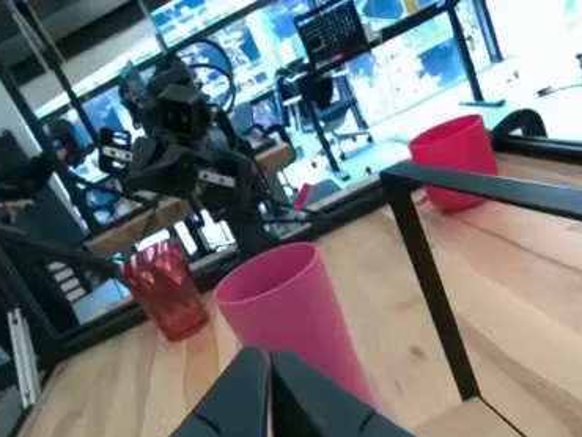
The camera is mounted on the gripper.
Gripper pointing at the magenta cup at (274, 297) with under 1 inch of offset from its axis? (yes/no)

No

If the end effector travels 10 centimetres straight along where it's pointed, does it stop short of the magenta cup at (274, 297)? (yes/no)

Yes

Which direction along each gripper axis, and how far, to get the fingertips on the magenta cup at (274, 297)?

1.6 centimetres right, 6.1 centimetres down and 18.7 centimetres forward

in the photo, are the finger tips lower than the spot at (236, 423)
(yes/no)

No

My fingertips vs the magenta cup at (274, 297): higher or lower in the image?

Lower

